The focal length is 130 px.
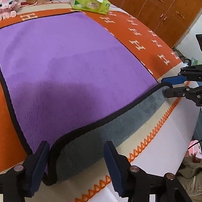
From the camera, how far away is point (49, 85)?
16.7cm

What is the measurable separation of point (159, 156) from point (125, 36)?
344mm

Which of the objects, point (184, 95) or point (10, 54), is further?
point (184, 95)

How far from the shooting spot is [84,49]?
9.42 inches

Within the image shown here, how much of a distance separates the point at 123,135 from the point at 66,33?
9.33 inches

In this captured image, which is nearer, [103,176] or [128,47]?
[103,176]

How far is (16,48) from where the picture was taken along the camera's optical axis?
0.18 m

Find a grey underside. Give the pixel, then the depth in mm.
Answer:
(93, 147), 131 mm

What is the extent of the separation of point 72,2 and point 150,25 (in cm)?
165.7

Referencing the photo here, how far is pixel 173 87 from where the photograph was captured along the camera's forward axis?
297 mm

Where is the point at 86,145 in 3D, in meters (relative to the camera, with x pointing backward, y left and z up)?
(-0.127, 0.014, -0.046)

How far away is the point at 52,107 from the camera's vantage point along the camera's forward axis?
0.15 meters

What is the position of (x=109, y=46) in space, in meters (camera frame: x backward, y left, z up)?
(-0.281, -0.024, 0.128)

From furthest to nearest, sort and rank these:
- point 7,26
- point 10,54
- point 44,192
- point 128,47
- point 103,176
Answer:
point 128,47 > point 7,26 > point 10,54 > point 103,176 > point 44,192

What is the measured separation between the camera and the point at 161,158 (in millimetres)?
187

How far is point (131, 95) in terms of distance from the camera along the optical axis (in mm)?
221

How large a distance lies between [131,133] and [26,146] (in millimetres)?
141

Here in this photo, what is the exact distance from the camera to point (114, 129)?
0.526 feet
